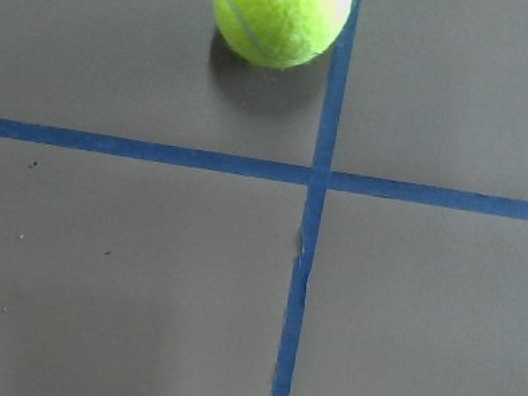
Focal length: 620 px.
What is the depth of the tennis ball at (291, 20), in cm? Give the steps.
True span ≈ 6.2 cm
Endpoints: (215, 20), (345, 20)
Span in the image = 345 − 215 = 130 px
Distance = focal length × true span / span in the image = 620 × 6.2 / 130 = 29.6 cm
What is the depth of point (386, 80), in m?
0.338
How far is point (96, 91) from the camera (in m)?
0.346
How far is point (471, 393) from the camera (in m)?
0.344
